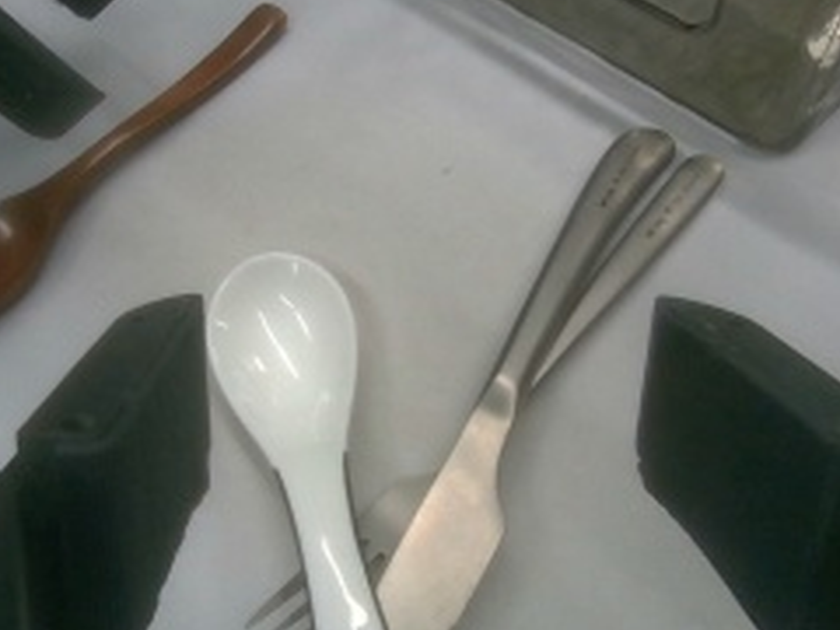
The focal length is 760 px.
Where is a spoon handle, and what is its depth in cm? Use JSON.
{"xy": [260, 26], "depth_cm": 29.4}
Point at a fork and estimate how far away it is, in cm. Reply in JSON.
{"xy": [680, 201], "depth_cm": 23.0}
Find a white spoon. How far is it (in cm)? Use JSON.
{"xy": [281, 327], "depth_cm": 22.1}
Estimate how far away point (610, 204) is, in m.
0.23
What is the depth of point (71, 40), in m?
0.32
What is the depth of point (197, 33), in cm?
30.7
